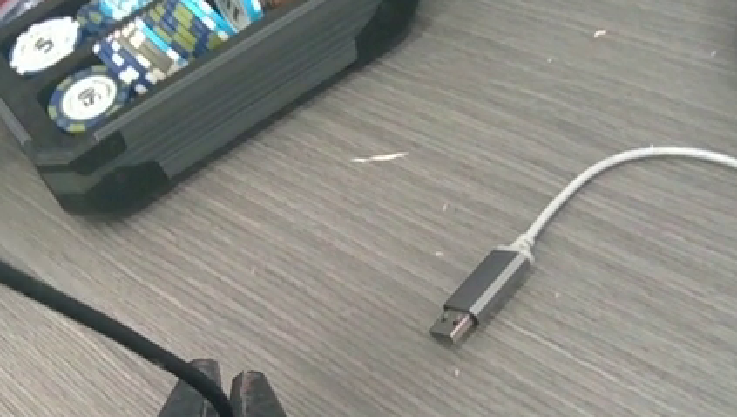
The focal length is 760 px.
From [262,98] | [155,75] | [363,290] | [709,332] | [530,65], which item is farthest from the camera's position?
[530,65]

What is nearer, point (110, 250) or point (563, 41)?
point (110, 250)

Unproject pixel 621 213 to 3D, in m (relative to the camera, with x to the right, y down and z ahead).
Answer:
(0.098, 0.003, 0.320)

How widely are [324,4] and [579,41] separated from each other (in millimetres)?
124

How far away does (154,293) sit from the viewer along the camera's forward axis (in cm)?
31.9

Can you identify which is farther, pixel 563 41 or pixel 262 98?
pixel 563 41

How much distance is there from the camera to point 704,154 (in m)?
0.331

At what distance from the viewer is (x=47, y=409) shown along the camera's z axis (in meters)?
0.286

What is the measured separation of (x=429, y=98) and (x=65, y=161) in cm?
17.2

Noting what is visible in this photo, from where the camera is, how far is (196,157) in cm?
35.0

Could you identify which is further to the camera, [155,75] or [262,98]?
[262,98]

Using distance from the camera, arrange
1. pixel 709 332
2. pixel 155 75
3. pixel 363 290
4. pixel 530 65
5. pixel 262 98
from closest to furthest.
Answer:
pixel 709 332 < pixel 363 290 < pixel 155 75 < pixel 262 98 < pixel 530 65

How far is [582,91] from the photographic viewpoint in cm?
36.7

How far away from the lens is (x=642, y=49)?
1.242 feet

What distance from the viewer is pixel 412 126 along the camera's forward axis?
36.5 cm

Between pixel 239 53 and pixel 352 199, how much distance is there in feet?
0.266

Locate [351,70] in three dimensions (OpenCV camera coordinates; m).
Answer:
(-0.011, -0.069, 0.395)

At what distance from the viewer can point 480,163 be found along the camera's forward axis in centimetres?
34.6

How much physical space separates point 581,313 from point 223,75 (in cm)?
17.7

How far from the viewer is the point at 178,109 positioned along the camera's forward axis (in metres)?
0.328

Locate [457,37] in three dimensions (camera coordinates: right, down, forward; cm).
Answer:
(4.2, -8.4, 40.1)

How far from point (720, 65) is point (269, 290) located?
22.1 cm

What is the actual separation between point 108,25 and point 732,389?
1.007 ft
